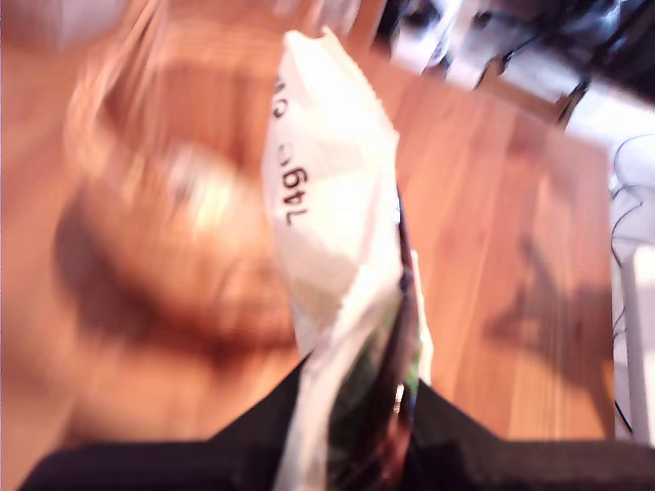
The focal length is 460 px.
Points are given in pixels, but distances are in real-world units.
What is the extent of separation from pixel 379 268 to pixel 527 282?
40.1 centimetres

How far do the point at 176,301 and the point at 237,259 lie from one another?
0.176 feet

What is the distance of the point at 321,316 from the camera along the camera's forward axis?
0.093 meters

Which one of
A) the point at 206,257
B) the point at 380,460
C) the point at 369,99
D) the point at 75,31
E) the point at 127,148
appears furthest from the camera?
the point at 75,31

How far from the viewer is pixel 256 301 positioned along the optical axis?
0.936ft

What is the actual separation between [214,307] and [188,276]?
0.025 metres

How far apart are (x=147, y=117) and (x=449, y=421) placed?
34.3 cm

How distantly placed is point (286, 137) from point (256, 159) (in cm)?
29.6

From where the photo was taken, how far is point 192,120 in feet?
1.215

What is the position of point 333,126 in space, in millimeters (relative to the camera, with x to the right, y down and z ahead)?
(0, -26, 97)

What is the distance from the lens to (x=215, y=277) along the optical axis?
0.276 metres

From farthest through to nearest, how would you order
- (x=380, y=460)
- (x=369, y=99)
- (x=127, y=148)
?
(x=127, y=148)
(x=369, y=99)
(x=380, y=460)

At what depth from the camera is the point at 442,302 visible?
0.415m

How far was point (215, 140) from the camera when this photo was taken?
1.253 feet

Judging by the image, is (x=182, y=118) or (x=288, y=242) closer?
(x=288, y=242)

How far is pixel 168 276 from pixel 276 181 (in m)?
0.203

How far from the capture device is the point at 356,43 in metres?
0.627

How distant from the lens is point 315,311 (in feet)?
0.309

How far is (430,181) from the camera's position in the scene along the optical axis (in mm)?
515

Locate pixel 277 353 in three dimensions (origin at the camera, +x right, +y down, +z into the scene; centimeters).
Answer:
(-4.0, 7.1, 32.2)

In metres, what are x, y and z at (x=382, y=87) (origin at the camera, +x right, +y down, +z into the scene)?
(0.063, -0.215, 0.609)

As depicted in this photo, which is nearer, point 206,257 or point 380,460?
point 380,460

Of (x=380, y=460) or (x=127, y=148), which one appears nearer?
(x=380, y=460)
